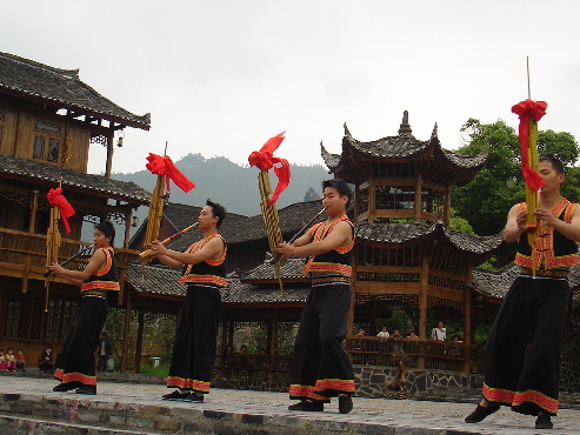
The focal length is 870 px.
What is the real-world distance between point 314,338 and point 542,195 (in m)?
2.11

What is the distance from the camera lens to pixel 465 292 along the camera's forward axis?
24207 millimetres

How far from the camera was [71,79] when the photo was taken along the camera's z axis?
29.6 metres

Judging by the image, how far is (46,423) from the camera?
6776 millimetres

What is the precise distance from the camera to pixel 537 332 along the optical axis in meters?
5.70

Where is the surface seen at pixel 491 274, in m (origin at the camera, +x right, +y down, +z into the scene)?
(6.37, 1.81, 27.42)

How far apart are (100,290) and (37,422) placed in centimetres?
225

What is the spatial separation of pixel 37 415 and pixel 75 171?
20790 mm

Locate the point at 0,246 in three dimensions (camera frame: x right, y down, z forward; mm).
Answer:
(-7880, 786, 23652)

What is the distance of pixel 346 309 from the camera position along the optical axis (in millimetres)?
6895

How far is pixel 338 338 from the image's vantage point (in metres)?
6.69

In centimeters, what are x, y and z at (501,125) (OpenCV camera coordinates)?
(880, -384, 3610)

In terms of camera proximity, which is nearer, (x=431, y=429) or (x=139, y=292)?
(x=431, y=429)

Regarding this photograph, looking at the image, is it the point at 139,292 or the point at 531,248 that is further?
the point at 139,292

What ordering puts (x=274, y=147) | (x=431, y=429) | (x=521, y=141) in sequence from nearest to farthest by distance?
1. (x=431, y=429)
2. (x=521, y=141)
3. (x=274, y=147)

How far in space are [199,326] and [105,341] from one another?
1802cm

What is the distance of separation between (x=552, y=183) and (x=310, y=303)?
84.2 inches

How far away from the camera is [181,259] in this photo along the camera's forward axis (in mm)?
7597

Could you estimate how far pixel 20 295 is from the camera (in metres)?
25.7

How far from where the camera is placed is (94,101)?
2817 cm

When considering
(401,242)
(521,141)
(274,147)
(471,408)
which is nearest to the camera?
(521,141)

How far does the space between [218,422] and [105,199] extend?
2273 centimetres
